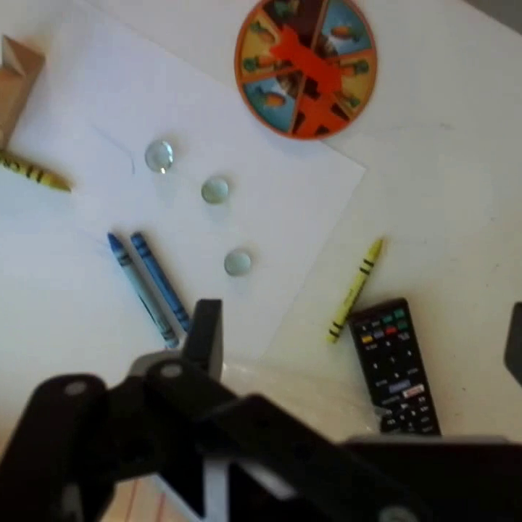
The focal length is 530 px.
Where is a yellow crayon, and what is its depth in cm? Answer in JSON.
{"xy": [357, 290], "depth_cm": 39.3}
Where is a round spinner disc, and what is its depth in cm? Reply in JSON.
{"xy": [307, 68], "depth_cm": 35.0}
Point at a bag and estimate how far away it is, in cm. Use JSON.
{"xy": [301, 399], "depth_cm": 41.2}
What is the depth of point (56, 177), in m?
0.344
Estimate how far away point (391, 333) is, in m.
0.394
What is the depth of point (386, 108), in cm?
36.8
